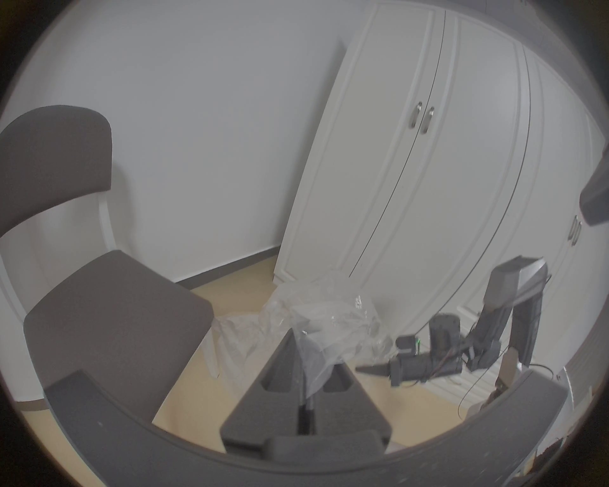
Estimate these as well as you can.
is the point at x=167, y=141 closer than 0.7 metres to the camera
yes
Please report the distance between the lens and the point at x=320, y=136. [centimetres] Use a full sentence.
The point at x=320, y=136 appears at a camera distance of 62.6 centimetres.
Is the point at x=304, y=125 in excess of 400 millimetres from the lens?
yes
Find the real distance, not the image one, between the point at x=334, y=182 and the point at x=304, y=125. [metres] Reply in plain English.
Straight-line distance, the point at x=334, y=182 to the point at x=304, y=125: 0.456 metres.
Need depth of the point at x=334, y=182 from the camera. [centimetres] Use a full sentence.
From where the picture was taken, the point at x=334, y=182 is about 64.6 centimetres away.
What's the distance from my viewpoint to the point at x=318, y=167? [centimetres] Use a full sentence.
From the lens, the point at x=318, y=167 is about 67.0 centimetres away.
